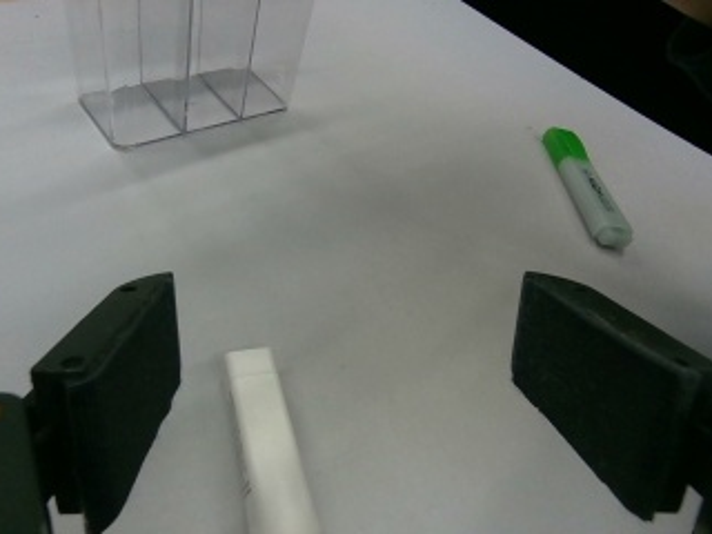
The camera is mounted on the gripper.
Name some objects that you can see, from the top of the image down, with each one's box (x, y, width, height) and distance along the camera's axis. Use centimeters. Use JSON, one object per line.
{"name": "clear plastic organizer", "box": [65, 0, 249, 147], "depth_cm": 24.9}
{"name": "green highlighter", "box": [543, 127, 89, 122], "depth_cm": 31.8}
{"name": "white rectangular stick", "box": [225, 349, 95, 185], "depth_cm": 16.0}

